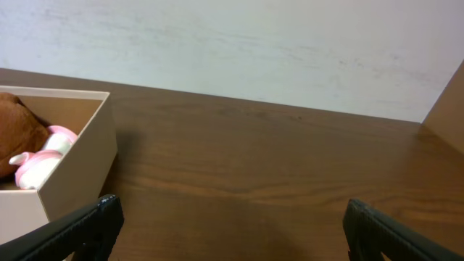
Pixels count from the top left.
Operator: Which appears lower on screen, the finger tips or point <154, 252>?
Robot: Point <154, 252>.
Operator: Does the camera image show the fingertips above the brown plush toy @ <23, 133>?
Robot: No.
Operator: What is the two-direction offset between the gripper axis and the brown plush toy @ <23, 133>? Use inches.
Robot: 9.4 in left, 1.8 in down.
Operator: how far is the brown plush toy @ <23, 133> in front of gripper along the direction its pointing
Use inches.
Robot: 6.7 in.
